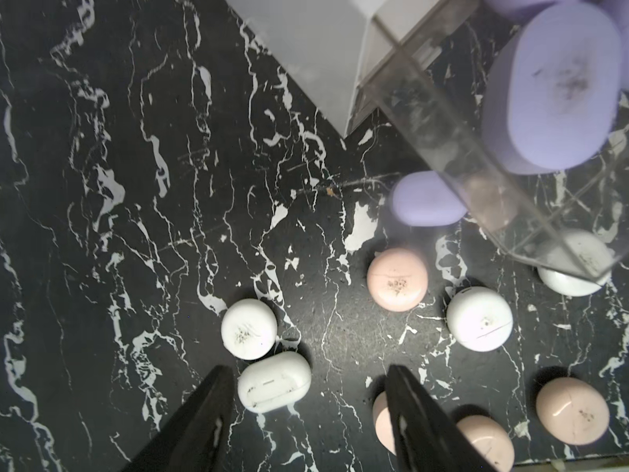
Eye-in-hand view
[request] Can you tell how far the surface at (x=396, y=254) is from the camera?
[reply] 8.6 inches
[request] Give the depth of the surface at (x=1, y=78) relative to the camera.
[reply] 9.6 inches
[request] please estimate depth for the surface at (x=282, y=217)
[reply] 9.4 inches
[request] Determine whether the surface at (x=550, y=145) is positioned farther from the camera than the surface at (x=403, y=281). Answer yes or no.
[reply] No
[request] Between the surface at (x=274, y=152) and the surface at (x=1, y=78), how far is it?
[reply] 10.7 inches
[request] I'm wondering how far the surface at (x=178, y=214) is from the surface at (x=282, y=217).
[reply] 3.8 inches
